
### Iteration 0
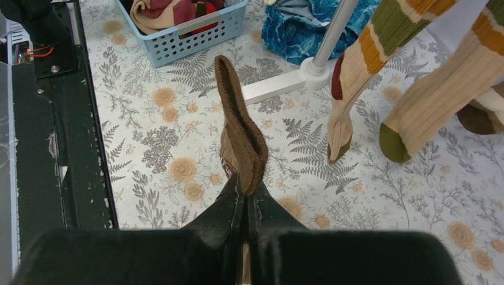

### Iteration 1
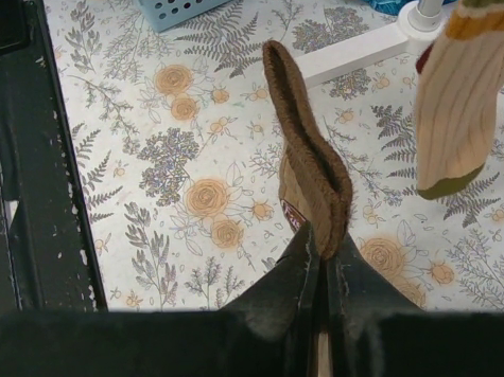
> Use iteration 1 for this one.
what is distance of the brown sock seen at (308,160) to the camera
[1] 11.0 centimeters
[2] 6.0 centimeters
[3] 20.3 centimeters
1
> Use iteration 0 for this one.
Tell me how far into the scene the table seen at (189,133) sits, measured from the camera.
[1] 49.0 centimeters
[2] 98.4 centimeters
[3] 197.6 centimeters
1

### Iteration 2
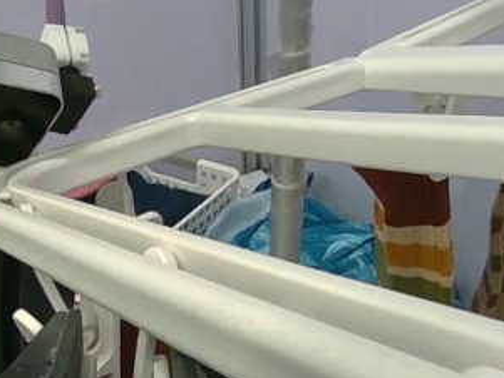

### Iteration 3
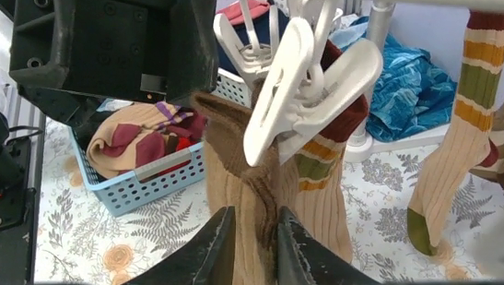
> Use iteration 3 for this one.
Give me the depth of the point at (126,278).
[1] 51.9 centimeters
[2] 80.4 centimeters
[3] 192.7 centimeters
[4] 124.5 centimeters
1
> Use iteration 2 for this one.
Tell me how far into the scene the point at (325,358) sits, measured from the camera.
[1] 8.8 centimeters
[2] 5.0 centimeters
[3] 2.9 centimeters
1
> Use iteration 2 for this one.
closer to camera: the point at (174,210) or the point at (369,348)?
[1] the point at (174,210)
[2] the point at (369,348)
2
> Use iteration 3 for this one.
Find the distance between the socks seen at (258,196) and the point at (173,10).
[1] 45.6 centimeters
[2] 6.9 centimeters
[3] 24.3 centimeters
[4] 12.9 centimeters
4
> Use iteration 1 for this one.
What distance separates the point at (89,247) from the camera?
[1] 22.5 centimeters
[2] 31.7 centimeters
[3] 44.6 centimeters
3
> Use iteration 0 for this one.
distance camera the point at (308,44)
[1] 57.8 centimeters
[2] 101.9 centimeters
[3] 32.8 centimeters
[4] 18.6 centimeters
1
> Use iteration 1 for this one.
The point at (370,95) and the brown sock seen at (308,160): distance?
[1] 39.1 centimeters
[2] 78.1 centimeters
1
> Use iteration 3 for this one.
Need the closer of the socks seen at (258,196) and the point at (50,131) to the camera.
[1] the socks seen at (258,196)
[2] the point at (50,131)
1
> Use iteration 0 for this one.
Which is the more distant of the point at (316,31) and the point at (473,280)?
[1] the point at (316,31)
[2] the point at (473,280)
1
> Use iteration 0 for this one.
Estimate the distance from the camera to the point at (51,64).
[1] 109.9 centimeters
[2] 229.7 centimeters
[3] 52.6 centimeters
3
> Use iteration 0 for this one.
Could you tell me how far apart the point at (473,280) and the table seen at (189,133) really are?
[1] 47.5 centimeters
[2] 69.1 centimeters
1
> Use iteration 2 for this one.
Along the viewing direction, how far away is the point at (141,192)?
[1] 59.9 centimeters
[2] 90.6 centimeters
2
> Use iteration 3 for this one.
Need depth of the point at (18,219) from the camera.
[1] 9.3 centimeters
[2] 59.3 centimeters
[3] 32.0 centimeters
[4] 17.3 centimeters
2
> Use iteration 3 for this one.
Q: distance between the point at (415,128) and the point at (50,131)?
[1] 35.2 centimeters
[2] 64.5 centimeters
2
